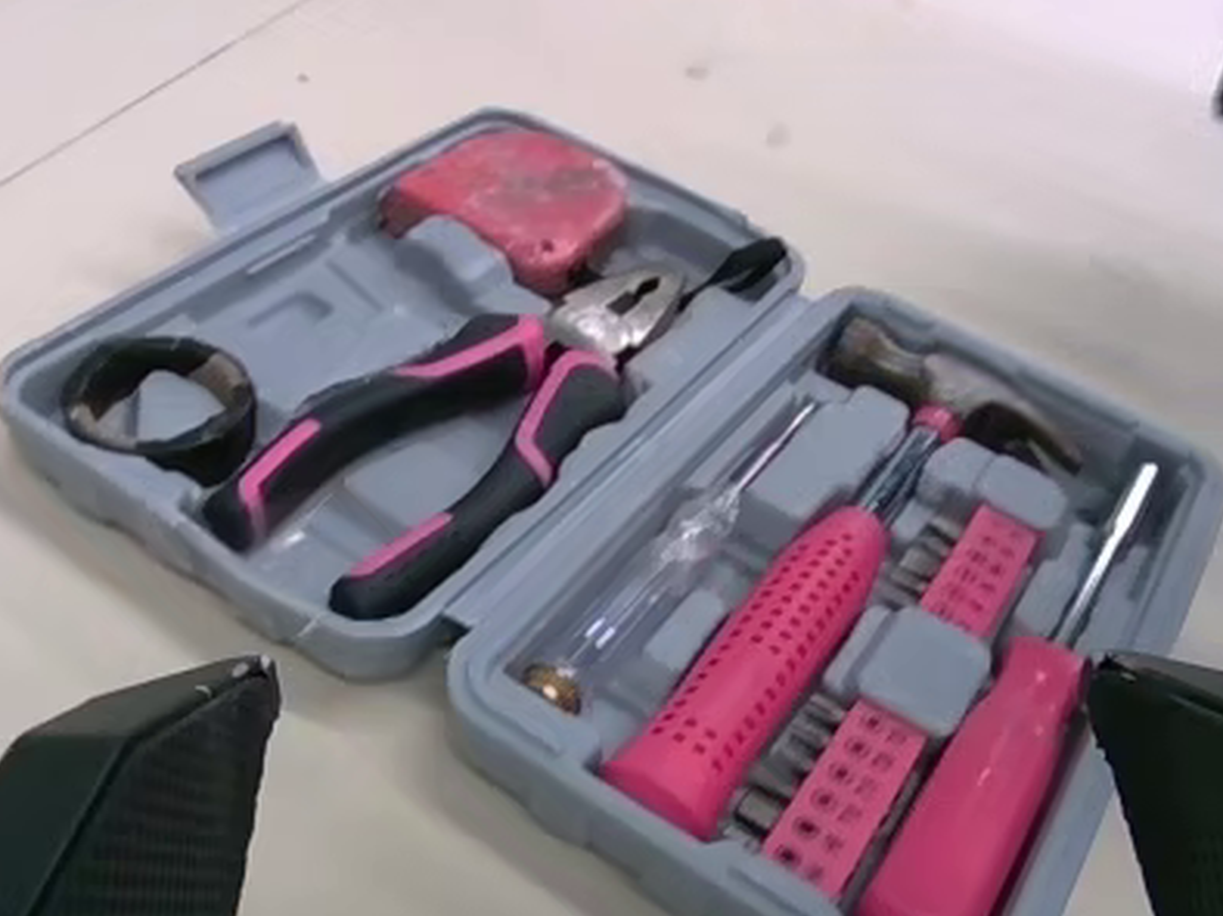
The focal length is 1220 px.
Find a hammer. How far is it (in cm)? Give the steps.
Location: (864, 355)
Edge pixels: (837, 343), (1079, 448)
Size in the image = sqrt((1079 - 837)**2 + (448 - 343)**2) = 264 px
Actual size ~ 7.1 cm
Distance = focal length * actual size / size in the image = 1220 * 7.1 / 264 = 32.8 cm
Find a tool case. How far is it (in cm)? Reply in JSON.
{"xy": [315, 293], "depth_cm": 31.5}
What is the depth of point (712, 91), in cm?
47.7
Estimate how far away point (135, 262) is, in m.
0.343
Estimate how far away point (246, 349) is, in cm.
29.6
